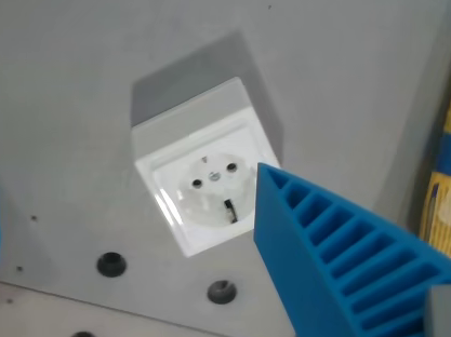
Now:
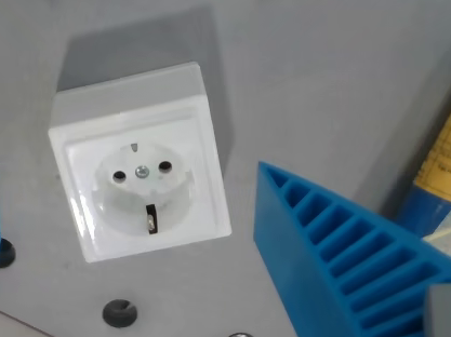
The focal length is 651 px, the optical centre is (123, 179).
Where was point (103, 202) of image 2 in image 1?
[189, 207]
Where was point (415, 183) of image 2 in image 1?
[445, 129]
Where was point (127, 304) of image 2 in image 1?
[226, 283]
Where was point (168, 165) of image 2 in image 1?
[233, 166]
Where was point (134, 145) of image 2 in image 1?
[204, 158]
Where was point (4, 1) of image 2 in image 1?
[76, 69]
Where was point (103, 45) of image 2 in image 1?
[159, 83]
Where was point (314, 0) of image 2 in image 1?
[322, 5]
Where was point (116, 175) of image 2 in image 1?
[194, 183]
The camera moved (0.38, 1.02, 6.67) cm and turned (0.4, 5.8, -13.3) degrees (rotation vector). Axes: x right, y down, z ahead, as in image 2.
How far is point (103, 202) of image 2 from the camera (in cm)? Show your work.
In image 1: (189, 207)
Lens distortion: small
Without the rotation = (189, 207) rotated by (-0.4, -5.8, 13.3) degrees = (115, 218)
Shift in y = 218 - 202 = 16 px
Pixels from centre = 218 - 179 = 39 px
Depth = (focal length * move down - pixels from centre * move ahead) / shift = (651 * 1.02 - 39 * 6.67) / 16 = (664.02 - 260.13) / 16 = 403.89 / 16 = 25.2 cm
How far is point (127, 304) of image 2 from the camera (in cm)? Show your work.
In image 1: (226, 283)
Lens distortion: small
Without the rotation = (226, 283) rotated by (-0.4, -5.8, 13.3) degrees = (133, 300)
Shift in x = 133 - 127 = 6 px, too small to triangulate
Depth by eye ≈ 33.2 cm
